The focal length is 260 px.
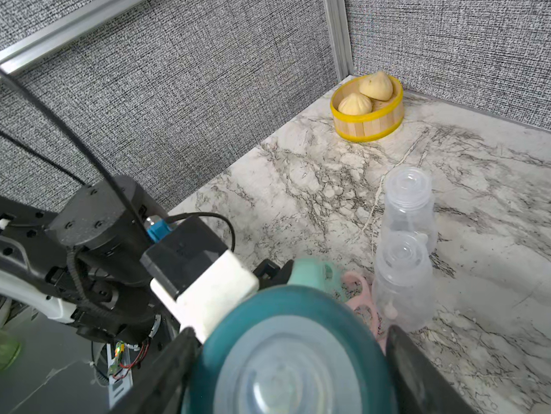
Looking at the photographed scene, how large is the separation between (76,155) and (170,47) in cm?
30.7

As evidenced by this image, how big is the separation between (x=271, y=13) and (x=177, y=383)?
2.545 feet

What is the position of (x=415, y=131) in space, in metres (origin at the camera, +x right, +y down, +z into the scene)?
(0.311, -0.157, 0.551)

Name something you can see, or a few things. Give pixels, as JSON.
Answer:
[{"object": "teal nipple collar", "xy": [292, 372]}, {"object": "pink handle ring", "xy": [362, 296]}]

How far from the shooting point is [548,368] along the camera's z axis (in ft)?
0.904

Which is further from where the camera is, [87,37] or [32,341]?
[32,341]

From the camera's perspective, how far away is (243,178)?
67.9 centimetres

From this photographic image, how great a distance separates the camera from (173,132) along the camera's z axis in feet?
2.235

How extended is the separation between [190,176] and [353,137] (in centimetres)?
46.3

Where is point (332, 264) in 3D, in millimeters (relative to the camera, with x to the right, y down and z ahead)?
(99, 90, 442)

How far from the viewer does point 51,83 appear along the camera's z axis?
1.740 ft

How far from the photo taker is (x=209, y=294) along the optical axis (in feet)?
0.376

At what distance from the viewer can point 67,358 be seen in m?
0.537

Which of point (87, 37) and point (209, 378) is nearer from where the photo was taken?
point (209, 378)

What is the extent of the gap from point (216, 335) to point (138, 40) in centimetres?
66.0

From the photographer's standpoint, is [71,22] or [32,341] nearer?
[71,22]

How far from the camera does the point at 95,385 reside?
0.480 meters

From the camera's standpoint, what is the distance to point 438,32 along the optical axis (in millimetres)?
531
